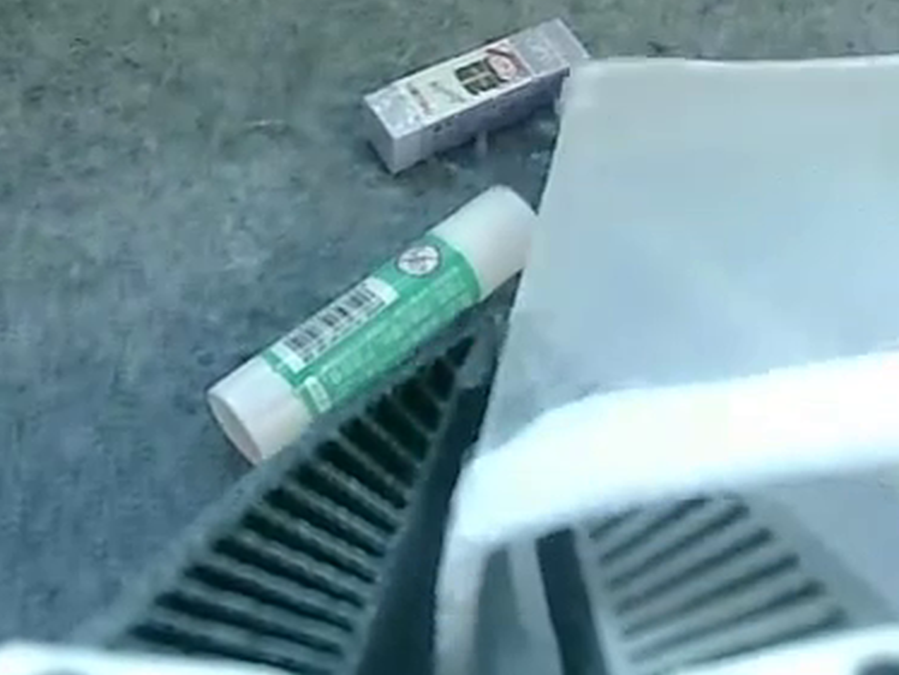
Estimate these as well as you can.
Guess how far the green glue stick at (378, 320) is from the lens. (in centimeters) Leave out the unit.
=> 23.0
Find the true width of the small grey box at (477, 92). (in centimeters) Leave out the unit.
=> 2.0
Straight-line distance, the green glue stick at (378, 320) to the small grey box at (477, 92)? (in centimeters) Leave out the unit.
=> 7.0
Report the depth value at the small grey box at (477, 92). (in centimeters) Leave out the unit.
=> 27.2
